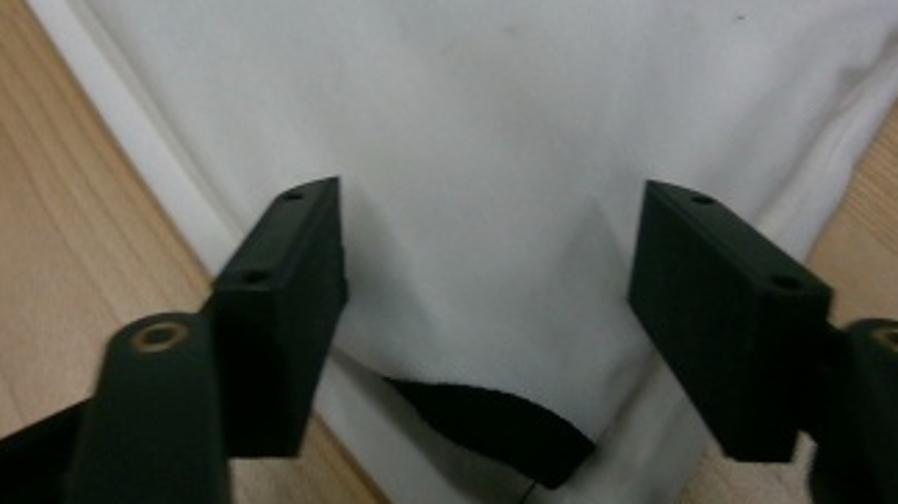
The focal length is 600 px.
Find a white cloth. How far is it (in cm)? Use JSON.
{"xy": [503, 34], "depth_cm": 13.0}
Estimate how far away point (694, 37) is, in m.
0.129
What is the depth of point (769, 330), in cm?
6.3
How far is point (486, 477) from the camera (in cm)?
9.0
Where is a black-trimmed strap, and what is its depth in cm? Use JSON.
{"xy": [497, 425], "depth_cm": 8.9}
